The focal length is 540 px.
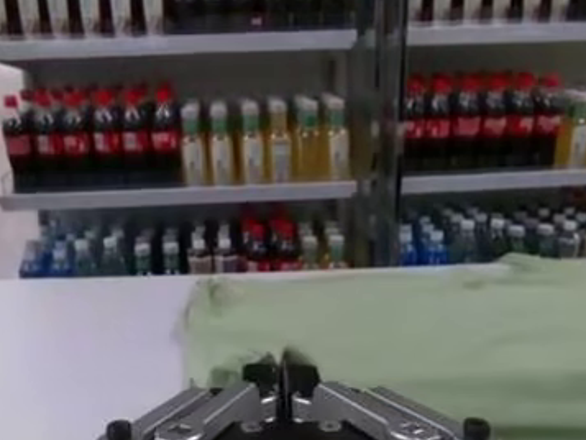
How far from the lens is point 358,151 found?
4.484 ft

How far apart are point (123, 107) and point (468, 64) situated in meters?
1.02

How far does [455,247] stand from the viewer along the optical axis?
1453mm

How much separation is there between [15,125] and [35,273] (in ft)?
1.22

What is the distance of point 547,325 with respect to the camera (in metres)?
0.45

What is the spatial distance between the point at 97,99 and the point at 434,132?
847mm

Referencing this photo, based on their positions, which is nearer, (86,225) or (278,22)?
(278,22)

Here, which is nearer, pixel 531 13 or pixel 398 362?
pixel 398 362

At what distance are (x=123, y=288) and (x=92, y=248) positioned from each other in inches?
35.11

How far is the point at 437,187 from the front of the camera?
4.579 feet

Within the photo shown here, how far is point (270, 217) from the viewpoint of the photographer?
60.51 inches

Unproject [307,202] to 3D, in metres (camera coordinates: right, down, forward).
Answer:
(0.040, -0.050, 1.624)

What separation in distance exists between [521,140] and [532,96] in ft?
0.36

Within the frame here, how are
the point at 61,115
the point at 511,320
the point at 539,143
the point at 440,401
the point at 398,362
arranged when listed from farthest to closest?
the point at 539,143 → the point at 61,115 → the point at 511,320 → the point at 398,362 → the point at 440,401

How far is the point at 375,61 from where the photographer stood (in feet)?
4.12

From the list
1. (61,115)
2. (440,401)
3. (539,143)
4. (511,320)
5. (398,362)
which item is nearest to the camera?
(440,401)

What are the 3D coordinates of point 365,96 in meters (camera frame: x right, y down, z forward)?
(0.167, -0.292, 1.314)

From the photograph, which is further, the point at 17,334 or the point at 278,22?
the point at 278,22

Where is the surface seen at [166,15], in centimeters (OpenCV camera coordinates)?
(-30.5, -48.8, 129.2)

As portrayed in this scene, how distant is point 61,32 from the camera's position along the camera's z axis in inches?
49.53

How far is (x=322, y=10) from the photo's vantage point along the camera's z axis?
53.40 inches

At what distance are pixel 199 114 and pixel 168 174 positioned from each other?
17.2 cm

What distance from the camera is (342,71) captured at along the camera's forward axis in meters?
1.64
